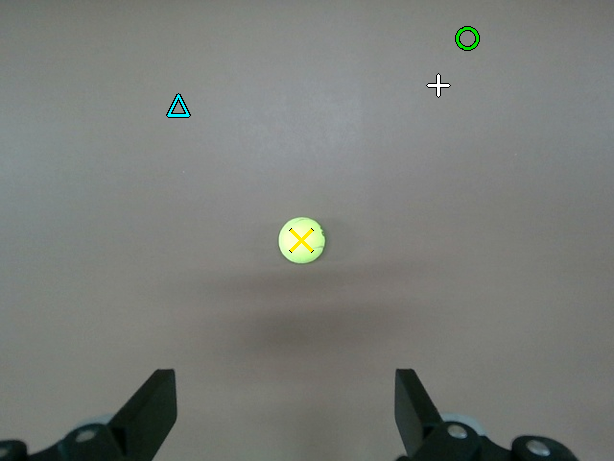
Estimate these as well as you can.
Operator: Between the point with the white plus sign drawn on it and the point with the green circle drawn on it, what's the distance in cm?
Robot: 7.5
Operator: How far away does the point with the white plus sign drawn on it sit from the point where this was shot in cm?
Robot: 53.1
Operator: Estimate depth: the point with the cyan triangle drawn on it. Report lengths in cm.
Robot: 54.0
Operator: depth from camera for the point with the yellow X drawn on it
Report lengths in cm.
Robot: 52.6
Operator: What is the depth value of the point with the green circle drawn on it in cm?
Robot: 52.2
